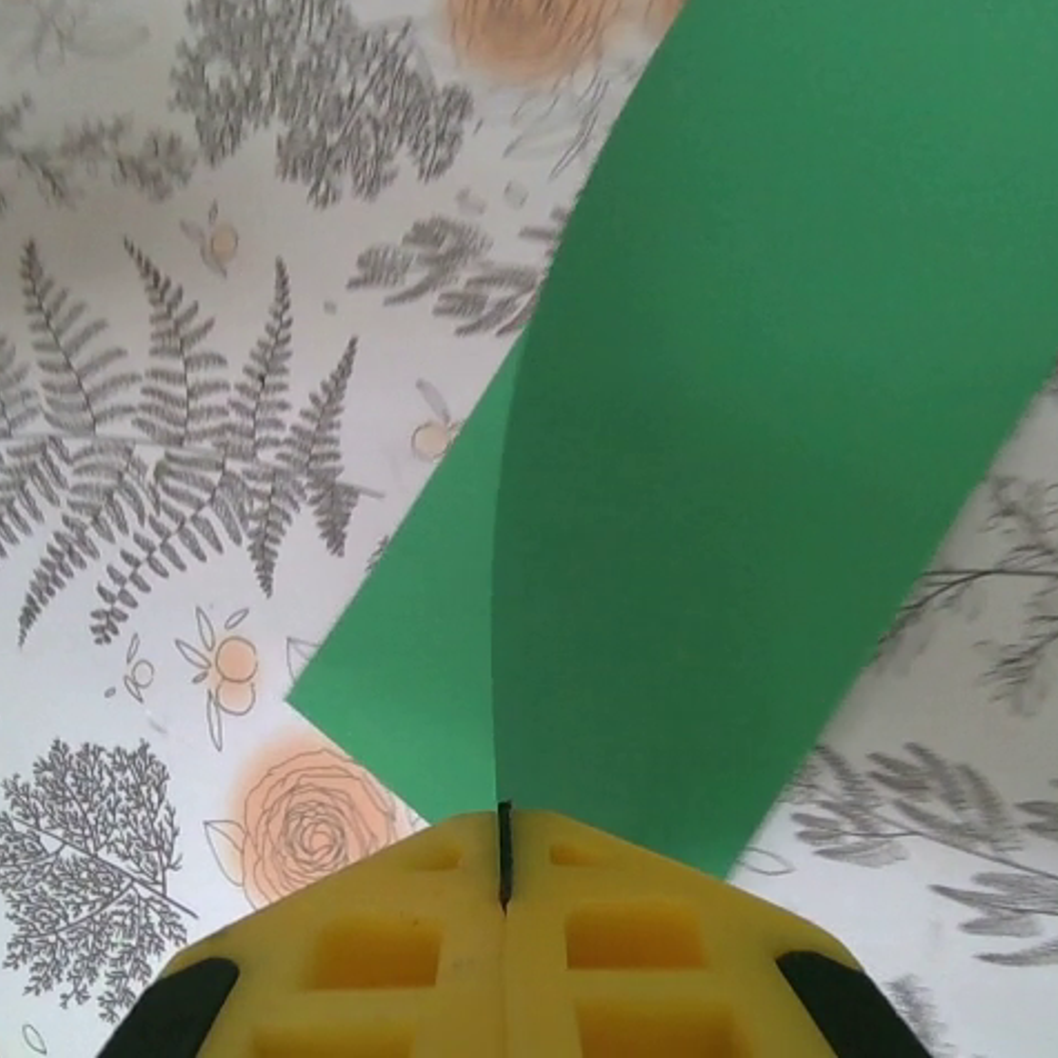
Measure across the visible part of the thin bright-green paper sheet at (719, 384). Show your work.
Real span ~ 9.3 cm
Opposite edges: (550, 279), (946, 526)
Span in pixels = sqrt((946 - 550)**2 + (526 - 279)**2) = 467 px
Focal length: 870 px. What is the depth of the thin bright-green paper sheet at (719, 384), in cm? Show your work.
Distance = focal length * real span / span in pixels = 870 * 9.3 / 467 = 17.3 cm
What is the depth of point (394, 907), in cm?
7.0
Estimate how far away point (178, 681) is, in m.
0.201
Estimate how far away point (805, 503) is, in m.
0.167
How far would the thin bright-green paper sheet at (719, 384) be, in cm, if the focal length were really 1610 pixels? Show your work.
Distance = focal length * real span / span in pixels = 1610 * 9.3 / 467 = 32.1 cm
